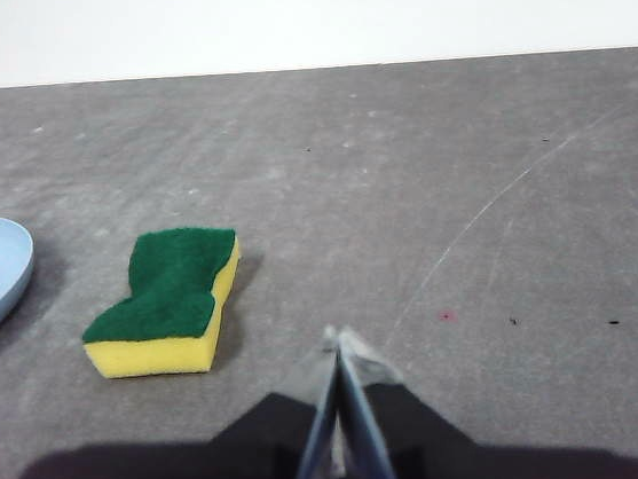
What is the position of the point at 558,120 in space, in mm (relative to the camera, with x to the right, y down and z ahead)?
(241, -119, 514)

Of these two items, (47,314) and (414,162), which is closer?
(47,314)

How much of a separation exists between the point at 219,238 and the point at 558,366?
218 millimetres

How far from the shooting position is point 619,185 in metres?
0.399

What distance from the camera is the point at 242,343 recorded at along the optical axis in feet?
1.015

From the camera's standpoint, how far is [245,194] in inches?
18.38

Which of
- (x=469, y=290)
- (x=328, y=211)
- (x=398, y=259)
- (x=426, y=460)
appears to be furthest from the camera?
(x=328, y=211)

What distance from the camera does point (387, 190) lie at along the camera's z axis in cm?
44.0

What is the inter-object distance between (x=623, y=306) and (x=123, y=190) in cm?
42.9

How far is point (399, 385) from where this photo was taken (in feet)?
0.321

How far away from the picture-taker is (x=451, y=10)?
0.690 metres

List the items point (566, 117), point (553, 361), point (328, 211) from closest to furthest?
point (553, 361), point (328, 211), point (566, 117)

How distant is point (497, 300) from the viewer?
31.1cm

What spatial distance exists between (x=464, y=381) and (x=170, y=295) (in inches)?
6.69

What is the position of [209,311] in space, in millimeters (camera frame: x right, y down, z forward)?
(-62, 40, 292)

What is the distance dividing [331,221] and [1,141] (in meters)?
0.489

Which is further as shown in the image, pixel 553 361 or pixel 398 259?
pixel 398 259

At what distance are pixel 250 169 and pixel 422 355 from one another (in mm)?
292

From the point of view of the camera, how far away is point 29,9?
2.576 feet

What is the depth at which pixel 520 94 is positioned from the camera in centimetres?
58.8

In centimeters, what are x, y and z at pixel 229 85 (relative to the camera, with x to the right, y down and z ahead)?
(-12.9, -22.3, 75.5)

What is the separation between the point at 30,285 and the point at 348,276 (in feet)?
0.771
